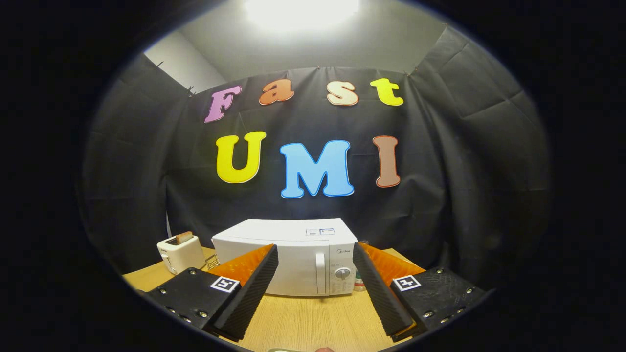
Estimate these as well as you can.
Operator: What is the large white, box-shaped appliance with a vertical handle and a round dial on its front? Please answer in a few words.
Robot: A microwave oven
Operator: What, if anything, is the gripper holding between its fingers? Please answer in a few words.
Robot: Nothing; the gripper is empty.
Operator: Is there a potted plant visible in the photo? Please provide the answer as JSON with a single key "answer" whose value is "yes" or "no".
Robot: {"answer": "no"}
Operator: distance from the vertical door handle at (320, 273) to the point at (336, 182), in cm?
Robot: roughly 48.0 centimeters
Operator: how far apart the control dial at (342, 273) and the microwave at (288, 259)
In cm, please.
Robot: About 14.2 centimeters apart.
